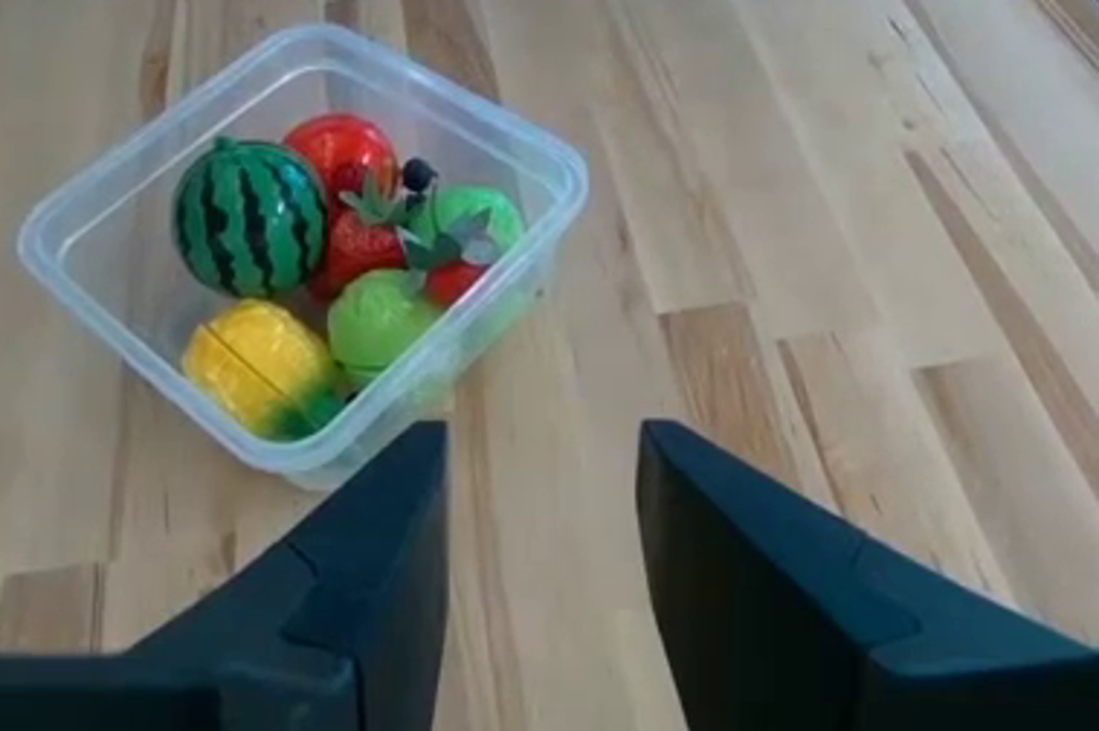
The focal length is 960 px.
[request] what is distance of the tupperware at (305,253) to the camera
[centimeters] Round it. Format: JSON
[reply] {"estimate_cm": 38}
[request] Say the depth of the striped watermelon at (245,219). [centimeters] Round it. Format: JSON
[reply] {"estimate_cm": 37}
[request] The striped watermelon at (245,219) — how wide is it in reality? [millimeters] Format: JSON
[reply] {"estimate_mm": 60}
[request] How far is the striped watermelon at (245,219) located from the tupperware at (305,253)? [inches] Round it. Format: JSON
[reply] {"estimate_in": 1}
